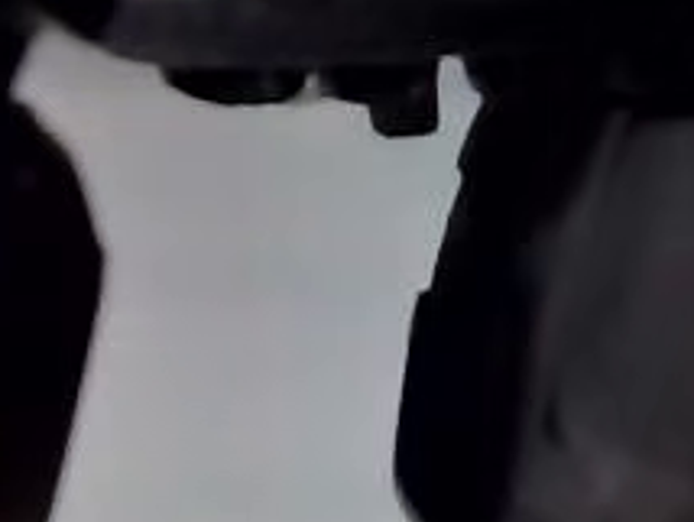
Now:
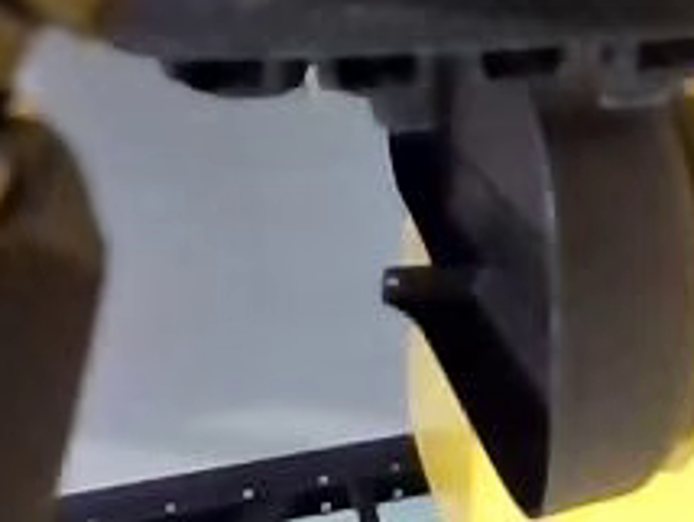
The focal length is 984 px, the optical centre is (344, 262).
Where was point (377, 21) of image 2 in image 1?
on the gripper
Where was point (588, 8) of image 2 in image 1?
on the gripper
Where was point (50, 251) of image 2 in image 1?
on the gripper
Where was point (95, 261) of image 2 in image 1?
on the gripper
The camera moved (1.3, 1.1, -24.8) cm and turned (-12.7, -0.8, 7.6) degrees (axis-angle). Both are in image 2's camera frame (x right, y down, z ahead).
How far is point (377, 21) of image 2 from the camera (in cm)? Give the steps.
Same point in image 1: it moves with the camera, so can't triangulate
Depth by eye: about 6.9 cm
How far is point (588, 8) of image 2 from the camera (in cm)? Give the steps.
Same point in image 1: it moves with the camera, so can't triangulate
Depth by eye: about 6.8 cm
